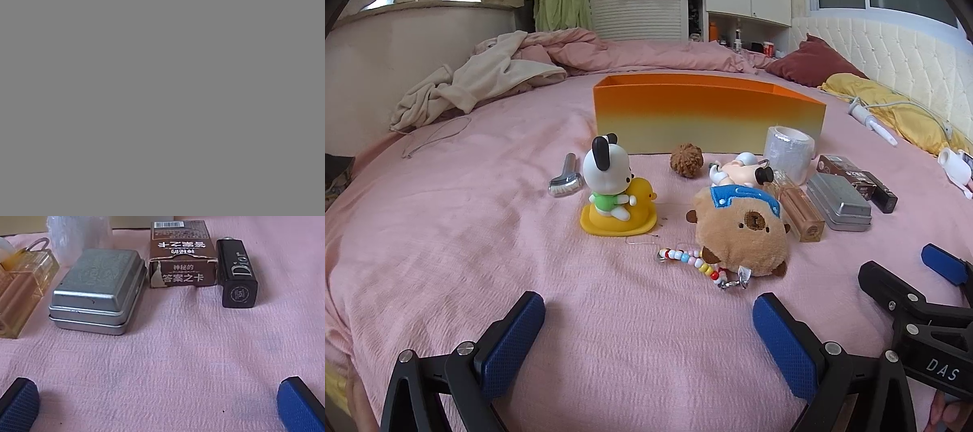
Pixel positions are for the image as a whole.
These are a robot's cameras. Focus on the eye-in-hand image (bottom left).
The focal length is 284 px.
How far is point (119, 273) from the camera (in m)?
0.14
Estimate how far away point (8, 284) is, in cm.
14.6
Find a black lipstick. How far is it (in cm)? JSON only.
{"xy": [237, 272], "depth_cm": 14.5}
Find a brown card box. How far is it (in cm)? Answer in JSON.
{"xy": [182, 254], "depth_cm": 15.9}
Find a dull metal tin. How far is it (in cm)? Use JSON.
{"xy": [96, 293], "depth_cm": 12.8}
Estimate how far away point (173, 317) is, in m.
0.14
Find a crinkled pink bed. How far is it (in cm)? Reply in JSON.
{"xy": [204, 400], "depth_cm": 10.3}
